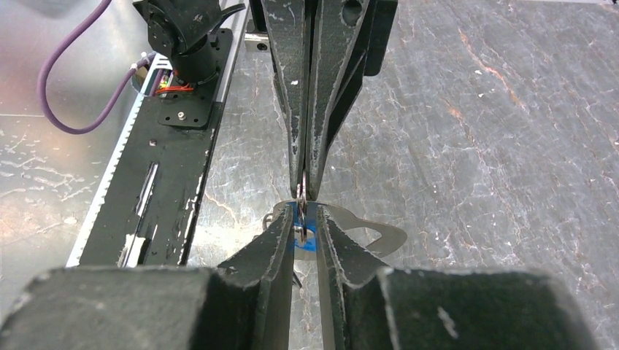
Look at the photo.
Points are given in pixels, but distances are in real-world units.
[INFO] range the spot at (x=528, y=14) to the spot at (x=460, y=102): 26 cm
[INFO] range the spot at (x=267, y=244) to the spot at (x=153, y=251): 32 cm
[INFO] range the spot at (x=25, y=249) to the spot at (x=303, y=318): 33 cm
